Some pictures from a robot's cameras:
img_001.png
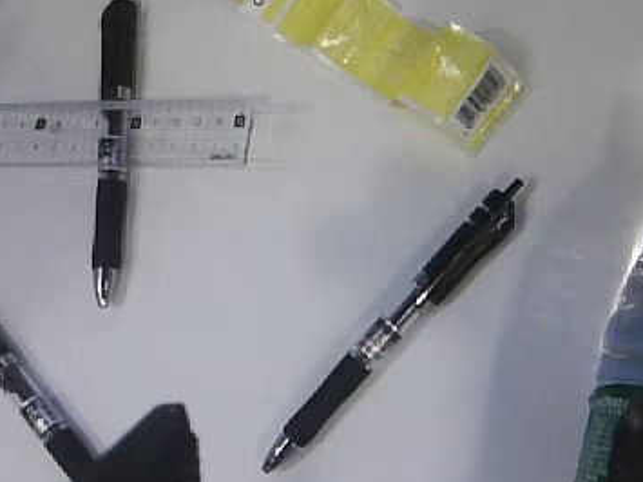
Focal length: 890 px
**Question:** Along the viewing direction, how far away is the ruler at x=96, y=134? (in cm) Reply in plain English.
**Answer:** Along the camera's viewing axis, the ruler at x=96, y=134 is 39.7 cm out.

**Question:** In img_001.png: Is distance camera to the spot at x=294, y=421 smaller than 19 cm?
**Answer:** Nope

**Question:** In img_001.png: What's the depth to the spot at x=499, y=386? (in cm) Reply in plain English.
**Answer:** Measured from the camera, the spot at x=499, y=386 is 32.8 cm away.

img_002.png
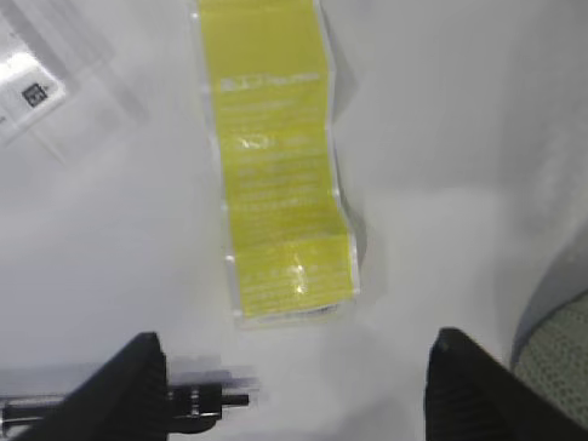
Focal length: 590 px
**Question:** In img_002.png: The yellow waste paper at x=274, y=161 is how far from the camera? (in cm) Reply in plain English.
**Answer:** The camera sees the yellow waste paper at x=274, y=161 at a depth of 18.5 cm.

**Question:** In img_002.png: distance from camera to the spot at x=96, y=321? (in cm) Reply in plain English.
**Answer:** The z-distance from the camera to the spot at x=96, y=321 is 19.0 cm.

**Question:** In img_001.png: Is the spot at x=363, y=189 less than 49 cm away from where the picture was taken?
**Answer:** Yep

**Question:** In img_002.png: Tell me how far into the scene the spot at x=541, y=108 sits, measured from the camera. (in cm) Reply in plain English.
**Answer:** Seen from the camera, the spot at x=541, y=108 lies at a depth of 19.6 cm.

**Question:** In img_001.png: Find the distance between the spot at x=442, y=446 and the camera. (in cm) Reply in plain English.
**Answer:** The distance between the camera and the spot at x=442, y=446 comes out to 32.9 cm.

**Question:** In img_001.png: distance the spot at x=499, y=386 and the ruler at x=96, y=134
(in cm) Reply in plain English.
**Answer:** The straight-line distance between the spot at x=499, y=386 and the ruler at x=96, y=134 is 20.3 cm.

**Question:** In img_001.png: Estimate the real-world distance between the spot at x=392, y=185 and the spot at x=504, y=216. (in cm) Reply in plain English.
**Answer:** The distance from the spot at x=392, y=185 to the spot at x=504, y=216 is 5.1 cm.

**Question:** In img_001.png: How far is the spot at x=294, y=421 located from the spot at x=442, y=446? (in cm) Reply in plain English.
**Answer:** Measured point to point, the spot at x=294, y=421 and the spot at x=442, y=446 are 5.7 cm apart.

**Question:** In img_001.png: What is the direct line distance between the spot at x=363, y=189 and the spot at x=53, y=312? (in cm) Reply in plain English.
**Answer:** The distance separating the spot at x=363, y=189 and the spot at x=53, y=312 is roughly 14.2 cm.

